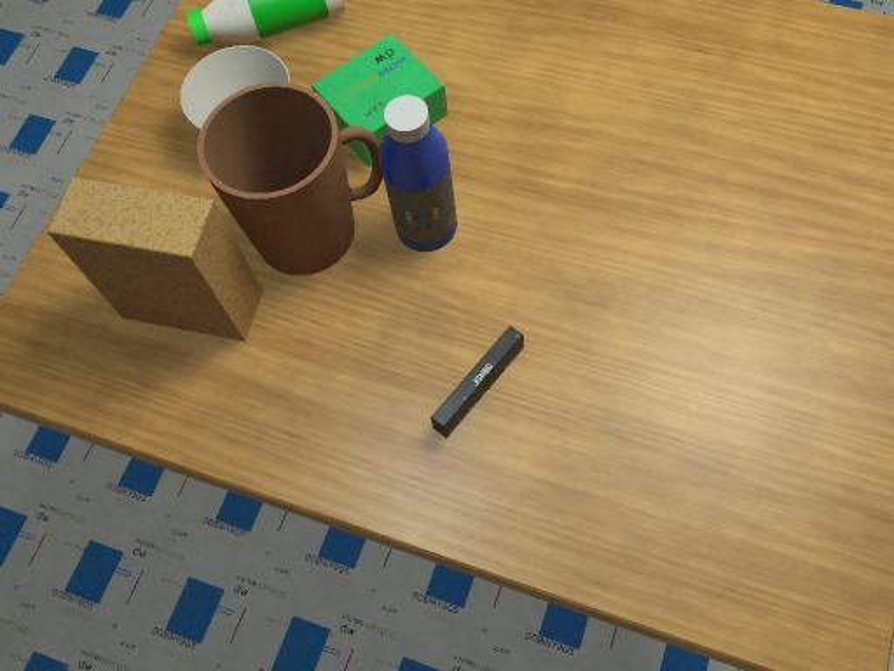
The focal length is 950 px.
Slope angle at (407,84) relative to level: 0°
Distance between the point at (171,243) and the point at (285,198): 82 millimeters
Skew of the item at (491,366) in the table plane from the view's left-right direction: 50°
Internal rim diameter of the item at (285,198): 91 millimeters
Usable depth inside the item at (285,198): 122 millimeters
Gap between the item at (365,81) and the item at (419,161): 51 millimeters
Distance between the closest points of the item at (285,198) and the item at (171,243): 12 millimeters
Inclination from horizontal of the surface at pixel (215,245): 90°
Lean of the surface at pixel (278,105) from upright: 3°
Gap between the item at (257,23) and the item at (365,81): 68 millimeters
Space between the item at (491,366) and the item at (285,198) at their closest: 149 millimeters
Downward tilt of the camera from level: 65°
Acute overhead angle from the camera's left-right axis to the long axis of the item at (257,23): 19°
